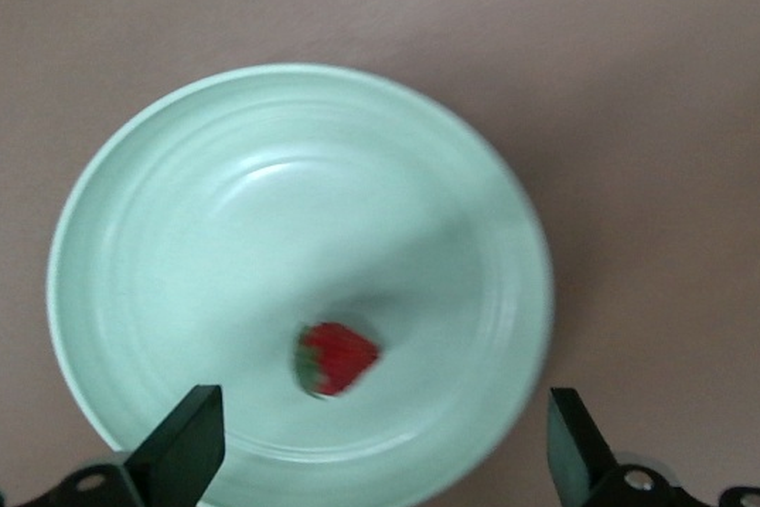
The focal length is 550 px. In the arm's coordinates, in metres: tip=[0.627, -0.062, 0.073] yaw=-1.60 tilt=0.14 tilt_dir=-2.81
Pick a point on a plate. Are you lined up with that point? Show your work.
Plate: pixel (278, 198)
Spot straight below the gripper: (389, 302)
Error right in the picture ≈ -0.044 m
Error up in the picture ≈ 0.046 m
Picture right, in the arm's axes = (cos(yaw), sin(yaw)) = (cos(-1.60), sin(-1.60)) = (-0.029, -1.000)
Picture up, in the arm's axes = (-sin(yaw), cos(yaw)) = (1.000, -0.029)
Move = error right × picture right + error up × picture up = -0.044 × (-0.029, -1.000) + 0.046 × (1.000, -0.029) = (0.047, 0.043) m
Target = tip + move = (0.627, -0.062) + (0.047, 0.043) = (0.674, -0.019) m
Length of the move = √(0.047² + 0.043²) = 0.064 m
Lined up (within 0.02 m)? 0.064 ≥ 0.02, so no
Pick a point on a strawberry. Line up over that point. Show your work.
Strawberry: pixel (334, 354)
Spot straight below the gripper: (389, 302)
Error right in the picture ≈ -0.023 m
Error up in the picture ≈ -0.018 m
Picture right, in the arm's axes = (cos(yaw), sin(yaw)) = (cos(-1.60), sin(-1.60)) = (-0.029, -1.000)
Picture up, in the arm's axes = (-sin(yaw), cos(yaw)) = (1.000, -0.029)
Move = error right × picture right + error up × picture up = -0.023 × (-0.029, -1.000) + (-0.018) × (1.000, -0.029) = (-0.017, 0.024) m
Target = tip + move = (0.627, -0.062) + (-0.017, 0.024) = (0.610, -0.038) m
Length of the move = √((-0.017)² + 0.024²) = 0.029 m
Lined up before moving (within 0.02 m)? 0.029 ≥ 0.02, so no
